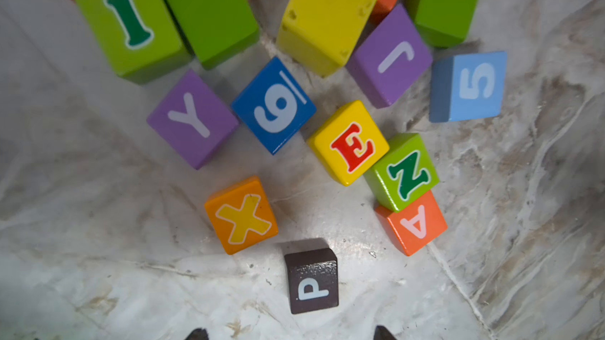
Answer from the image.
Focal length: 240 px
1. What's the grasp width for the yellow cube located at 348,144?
Approximately 0.031 metres.
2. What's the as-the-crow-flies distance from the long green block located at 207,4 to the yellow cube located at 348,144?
Straight line: 0.080 metres.
